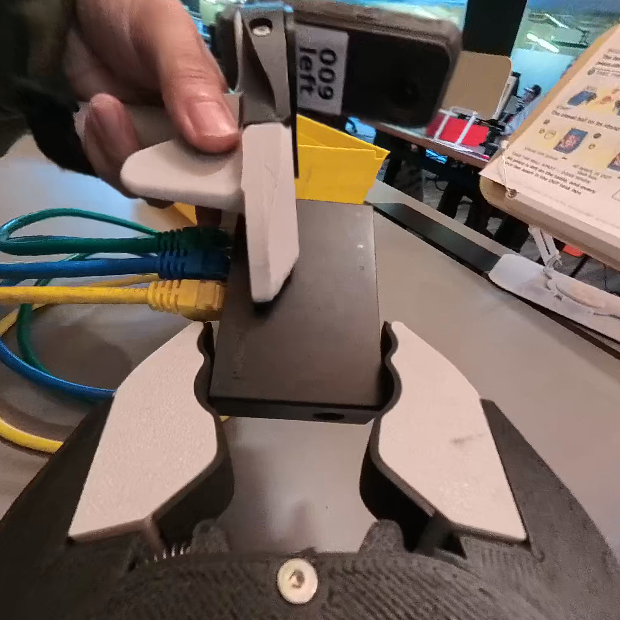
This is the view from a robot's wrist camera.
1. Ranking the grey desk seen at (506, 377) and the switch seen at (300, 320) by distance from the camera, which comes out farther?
the grey desk
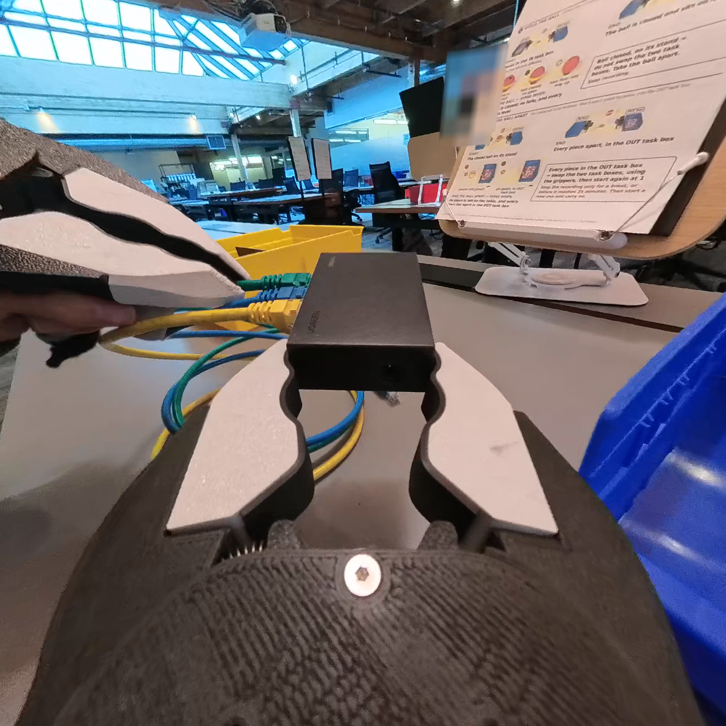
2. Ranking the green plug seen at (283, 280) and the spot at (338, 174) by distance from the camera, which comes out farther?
the spot at (338, 174)
